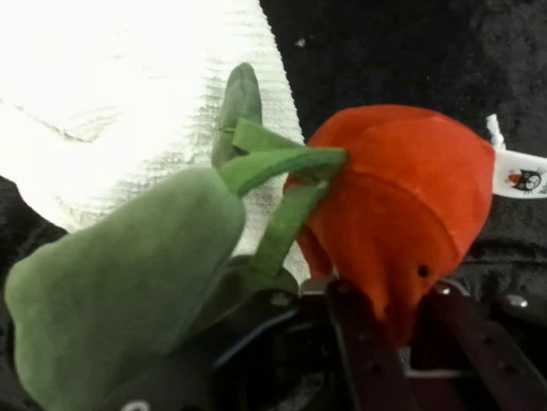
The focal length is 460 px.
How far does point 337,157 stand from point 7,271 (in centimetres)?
19.2

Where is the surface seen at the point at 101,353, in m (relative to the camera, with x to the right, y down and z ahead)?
(-0.040, 0.034, 0.108)

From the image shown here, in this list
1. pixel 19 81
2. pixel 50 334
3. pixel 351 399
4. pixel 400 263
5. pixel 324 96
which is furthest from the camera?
pixel 324 96

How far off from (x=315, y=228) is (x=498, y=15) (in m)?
0.197

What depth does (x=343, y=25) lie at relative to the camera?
0.251m

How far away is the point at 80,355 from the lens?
107mm

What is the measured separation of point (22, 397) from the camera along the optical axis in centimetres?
24.7

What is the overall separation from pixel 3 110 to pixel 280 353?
0.178m

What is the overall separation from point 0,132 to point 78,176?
4.0 cm

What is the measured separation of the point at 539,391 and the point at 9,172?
0.738 feet

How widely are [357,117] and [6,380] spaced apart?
22.9cm

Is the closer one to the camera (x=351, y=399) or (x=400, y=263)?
(x=351, y=399)

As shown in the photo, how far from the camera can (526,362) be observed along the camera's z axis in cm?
9.0

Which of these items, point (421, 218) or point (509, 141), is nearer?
point (421, 218)

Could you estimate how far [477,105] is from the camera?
10.28 inches

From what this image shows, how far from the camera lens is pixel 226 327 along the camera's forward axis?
0.108 metres

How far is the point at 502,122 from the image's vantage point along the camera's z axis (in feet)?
0.863

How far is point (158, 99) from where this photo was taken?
219 millimetres

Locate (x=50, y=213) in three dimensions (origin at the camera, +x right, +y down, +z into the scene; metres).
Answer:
(-0.108, 0.004, 0.224)

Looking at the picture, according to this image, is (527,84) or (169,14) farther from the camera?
(527,84)

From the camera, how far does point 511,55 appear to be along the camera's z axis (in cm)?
26.0

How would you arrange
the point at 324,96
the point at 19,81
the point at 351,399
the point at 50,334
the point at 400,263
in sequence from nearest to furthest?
the point at 351,399 → the point at 50,334 → the point at 400,263 → the point at 19,81 → the point at 324,96

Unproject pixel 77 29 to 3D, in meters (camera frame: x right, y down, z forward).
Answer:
(-0.089, -0.080, 0.210)
